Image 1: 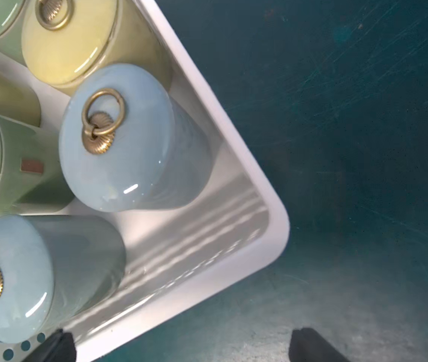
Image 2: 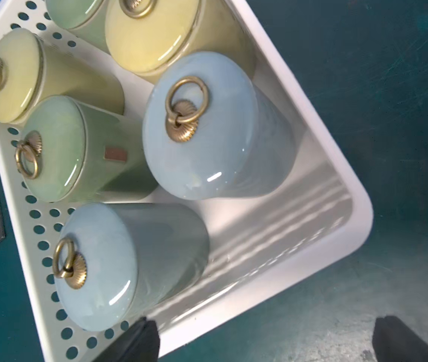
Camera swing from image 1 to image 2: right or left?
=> left
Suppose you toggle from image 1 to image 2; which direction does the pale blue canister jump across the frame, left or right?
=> right
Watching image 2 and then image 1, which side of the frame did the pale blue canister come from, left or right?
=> right
